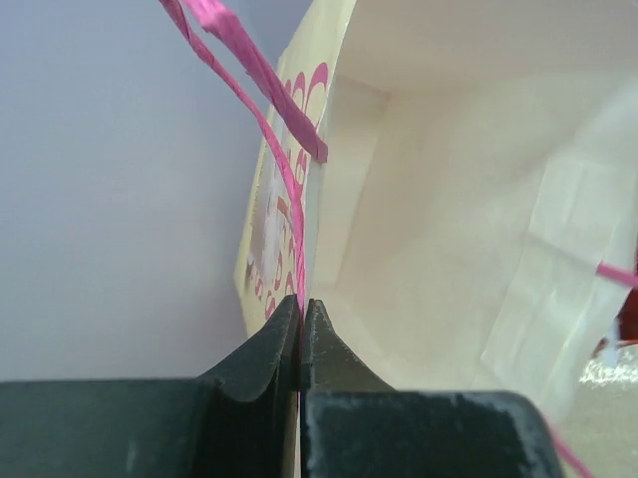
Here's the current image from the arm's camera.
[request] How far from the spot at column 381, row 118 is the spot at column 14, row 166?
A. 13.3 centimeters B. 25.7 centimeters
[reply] B
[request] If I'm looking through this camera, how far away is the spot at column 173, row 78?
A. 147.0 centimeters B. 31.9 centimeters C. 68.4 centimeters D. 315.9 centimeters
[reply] B
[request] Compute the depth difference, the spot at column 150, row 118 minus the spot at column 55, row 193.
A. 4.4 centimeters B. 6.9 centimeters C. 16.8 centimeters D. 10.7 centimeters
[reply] B
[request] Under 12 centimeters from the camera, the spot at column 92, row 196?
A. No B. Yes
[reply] A
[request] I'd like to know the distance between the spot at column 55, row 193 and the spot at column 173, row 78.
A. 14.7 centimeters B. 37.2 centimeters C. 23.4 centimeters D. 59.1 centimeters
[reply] A
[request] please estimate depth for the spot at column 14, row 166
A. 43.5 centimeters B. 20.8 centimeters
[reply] B
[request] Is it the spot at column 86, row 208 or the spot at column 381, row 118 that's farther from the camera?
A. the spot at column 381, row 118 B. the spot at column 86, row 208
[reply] A
